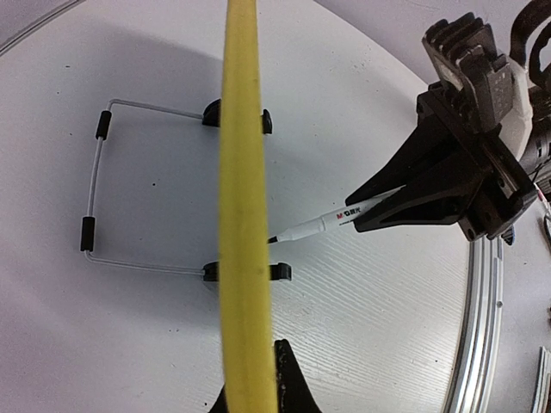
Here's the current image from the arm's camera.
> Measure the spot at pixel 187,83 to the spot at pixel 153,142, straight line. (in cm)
8.8
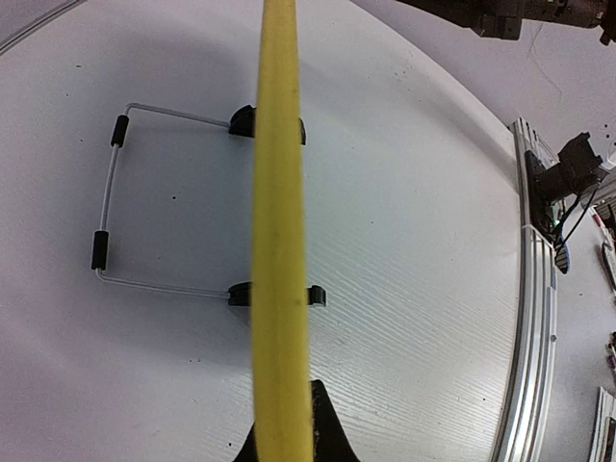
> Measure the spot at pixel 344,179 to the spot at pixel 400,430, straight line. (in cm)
24.9
